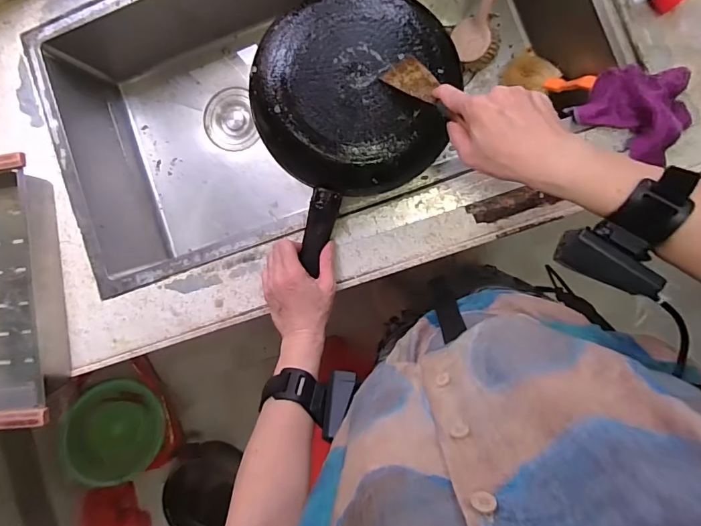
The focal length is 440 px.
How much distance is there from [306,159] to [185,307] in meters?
0.270

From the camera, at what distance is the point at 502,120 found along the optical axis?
0.360 m

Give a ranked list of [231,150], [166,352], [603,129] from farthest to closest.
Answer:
[166,352]
[231,150]
[603,129]

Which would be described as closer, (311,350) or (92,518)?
(311,350)

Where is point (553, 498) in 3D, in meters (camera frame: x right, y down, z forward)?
(0.096, 0.110, 0.232)

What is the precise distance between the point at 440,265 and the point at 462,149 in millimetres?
980

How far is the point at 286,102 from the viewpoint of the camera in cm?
48.3

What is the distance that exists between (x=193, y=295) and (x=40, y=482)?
114.0cm

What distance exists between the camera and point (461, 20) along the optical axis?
2.287 feet

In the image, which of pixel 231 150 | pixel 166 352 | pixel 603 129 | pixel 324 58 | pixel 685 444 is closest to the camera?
pixel 685 444

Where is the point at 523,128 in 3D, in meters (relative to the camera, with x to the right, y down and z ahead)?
(0.140, -0.111, 0.356)

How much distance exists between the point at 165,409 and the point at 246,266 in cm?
102.7

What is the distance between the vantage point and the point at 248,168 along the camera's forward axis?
0.740m

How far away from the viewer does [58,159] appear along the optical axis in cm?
59.2

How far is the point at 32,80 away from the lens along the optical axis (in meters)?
0.588

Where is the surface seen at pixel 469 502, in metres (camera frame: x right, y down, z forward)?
(0.058, 0.118, 0.241)

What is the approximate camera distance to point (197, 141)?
74.4 centimetres

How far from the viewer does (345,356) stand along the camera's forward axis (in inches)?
52.96

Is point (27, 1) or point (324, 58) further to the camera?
point (27, 1)

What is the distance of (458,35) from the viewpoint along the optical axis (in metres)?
0.687

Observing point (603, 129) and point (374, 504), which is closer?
point (374, 504)

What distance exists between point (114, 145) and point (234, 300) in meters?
0.360

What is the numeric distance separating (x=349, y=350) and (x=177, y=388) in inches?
22.08
